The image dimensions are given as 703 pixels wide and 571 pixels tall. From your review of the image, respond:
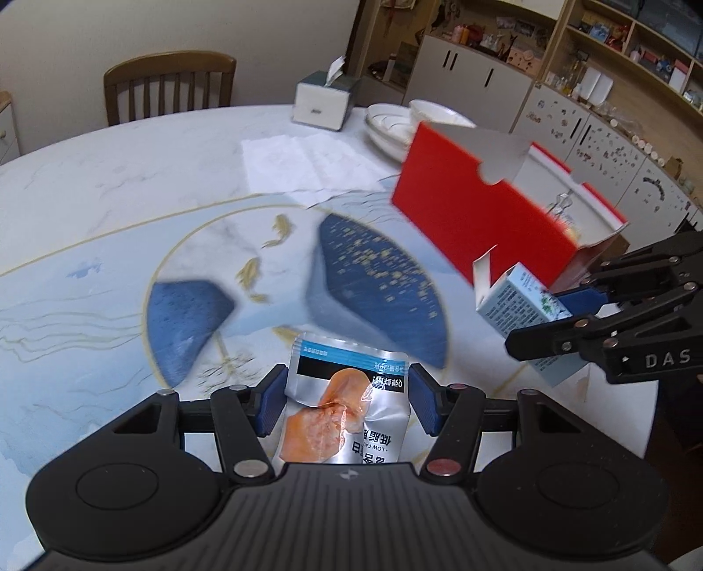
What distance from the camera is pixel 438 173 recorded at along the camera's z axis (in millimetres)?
307

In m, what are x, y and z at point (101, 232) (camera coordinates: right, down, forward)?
(-0.238, -0.059, 0.248)

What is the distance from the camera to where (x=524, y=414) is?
0.078 m

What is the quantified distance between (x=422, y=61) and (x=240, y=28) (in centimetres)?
179.4

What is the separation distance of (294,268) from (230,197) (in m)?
0.121

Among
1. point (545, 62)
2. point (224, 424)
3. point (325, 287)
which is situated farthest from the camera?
point (545, 62)

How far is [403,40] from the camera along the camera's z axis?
7.170ft

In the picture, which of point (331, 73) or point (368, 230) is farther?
point (331, 73)

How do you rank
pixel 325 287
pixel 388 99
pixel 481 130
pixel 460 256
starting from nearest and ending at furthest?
pixel 325 287 → pixel 460 256 → pixel 481 130 → pixel 388 99

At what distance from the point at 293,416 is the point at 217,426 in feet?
0.232

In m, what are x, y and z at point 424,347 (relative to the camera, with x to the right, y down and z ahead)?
(0.060, 0.043, 0.251)

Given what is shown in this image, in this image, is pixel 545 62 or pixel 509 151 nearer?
pixel 509 151

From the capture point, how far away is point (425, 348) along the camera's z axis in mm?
251

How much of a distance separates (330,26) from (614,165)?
5.250ft

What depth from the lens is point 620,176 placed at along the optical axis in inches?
49.51

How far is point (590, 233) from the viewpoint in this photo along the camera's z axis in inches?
15.72

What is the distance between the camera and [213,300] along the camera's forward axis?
0.234 meters

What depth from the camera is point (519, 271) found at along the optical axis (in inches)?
6.49

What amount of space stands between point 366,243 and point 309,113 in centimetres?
30.3

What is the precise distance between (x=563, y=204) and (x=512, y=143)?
0.415 ft

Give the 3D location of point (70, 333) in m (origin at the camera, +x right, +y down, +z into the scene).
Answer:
(-0.208, 0.030, 0.179)

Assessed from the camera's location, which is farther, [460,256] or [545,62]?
[545,62]

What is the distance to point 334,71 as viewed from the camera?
441 millimetres
